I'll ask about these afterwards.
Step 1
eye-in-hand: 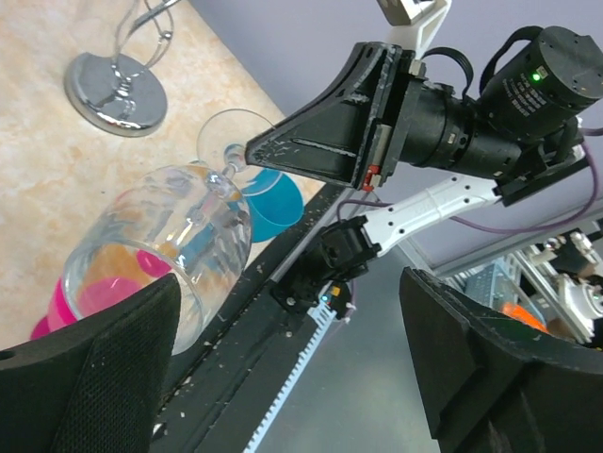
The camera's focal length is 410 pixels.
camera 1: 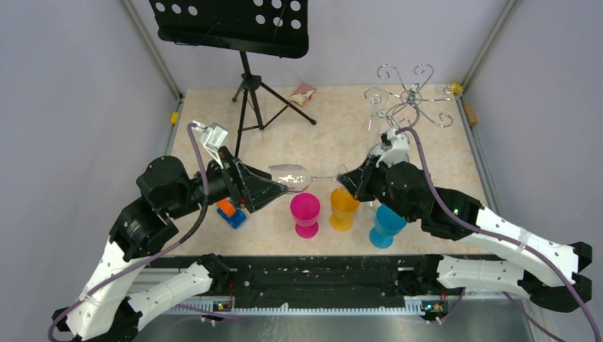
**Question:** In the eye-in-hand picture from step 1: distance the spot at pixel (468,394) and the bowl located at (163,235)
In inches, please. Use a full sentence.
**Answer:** The distance from the spot at pixel (468,394) to the bowl located at (163,235) is 5in.

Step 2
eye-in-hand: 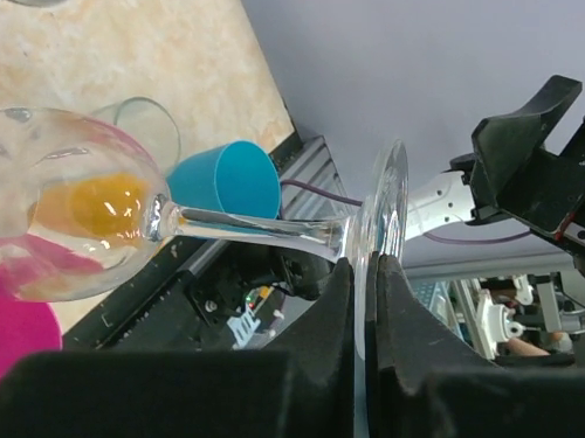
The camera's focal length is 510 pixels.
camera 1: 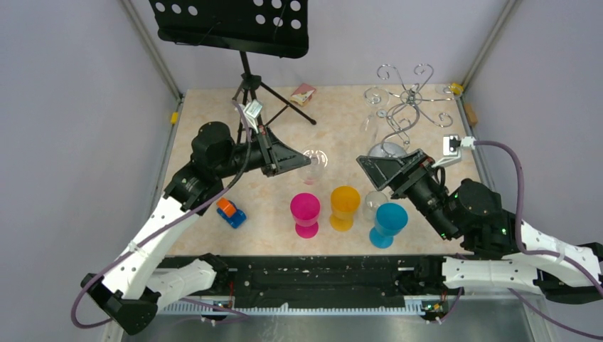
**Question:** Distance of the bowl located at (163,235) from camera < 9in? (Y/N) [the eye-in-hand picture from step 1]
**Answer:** Y.

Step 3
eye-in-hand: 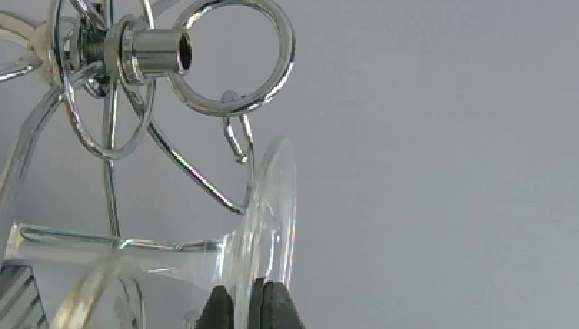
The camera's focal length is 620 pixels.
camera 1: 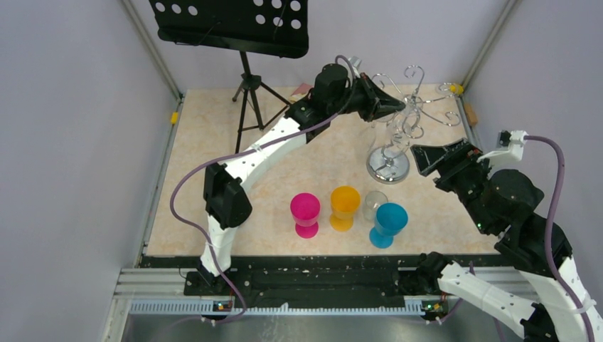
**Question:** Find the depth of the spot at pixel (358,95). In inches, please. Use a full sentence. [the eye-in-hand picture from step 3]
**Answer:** Judging by eye, the spot at pixel (358,95) is 22in from the camera.

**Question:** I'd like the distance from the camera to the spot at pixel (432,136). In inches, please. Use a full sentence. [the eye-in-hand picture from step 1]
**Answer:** In camera coordinates, the spot at pixel (432,136) has a depth of 12in.

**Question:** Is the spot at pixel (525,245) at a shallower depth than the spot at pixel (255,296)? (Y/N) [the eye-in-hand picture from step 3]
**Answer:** N.

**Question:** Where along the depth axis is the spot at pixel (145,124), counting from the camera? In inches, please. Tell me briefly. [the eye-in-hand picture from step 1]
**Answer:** The spot at pixel (145,124) is at a depth of 24in.

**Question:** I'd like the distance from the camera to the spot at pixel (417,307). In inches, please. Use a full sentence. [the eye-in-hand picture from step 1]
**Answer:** Measured from the camera, the spot at pixel (417,307) is 5in away.

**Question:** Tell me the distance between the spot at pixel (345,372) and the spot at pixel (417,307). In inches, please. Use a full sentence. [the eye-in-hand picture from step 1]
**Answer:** The distance from the spot at pixel (345,372) to the spot at pixel (417,307) is 23in.

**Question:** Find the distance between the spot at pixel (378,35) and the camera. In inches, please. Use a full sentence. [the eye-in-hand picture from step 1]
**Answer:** The distance from the camera to the spot at pixel (378,35) is 30in.

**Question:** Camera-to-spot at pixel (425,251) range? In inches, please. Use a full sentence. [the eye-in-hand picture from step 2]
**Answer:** The distance between the camera and the spot at pixel (425,251) comes out to 36in.

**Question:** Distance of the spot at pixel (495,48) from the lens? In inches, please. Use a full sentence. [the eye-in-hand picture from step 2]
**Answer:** The spot at pixel (495,48) appears at a camera distance of 27in.

